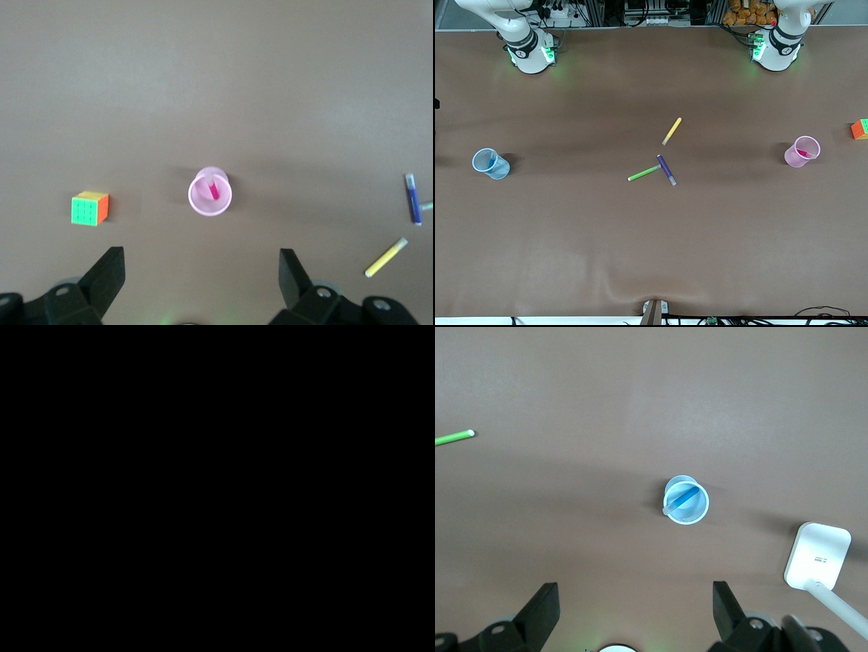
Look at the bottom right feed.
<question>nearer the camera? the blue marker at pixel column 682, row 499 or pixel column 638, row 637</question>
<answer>The blue marker at pixel column 682, row 499.</answer>
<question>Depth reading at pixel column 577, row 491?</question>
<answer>62.2 centimeters.</answer>
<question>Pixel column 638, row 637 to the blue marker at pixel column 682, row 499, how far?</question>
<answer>40.4 centimeters.</answer>
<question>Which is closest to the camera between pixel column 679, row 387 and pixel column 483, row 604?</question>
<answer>Pixel column 679, row 387.</answer>
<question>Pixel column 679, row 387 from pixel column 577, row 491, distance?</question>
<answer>33.5 centimeters.</answer>
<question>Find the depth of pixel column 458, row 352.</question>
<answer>57.3 centimeters.</answer>
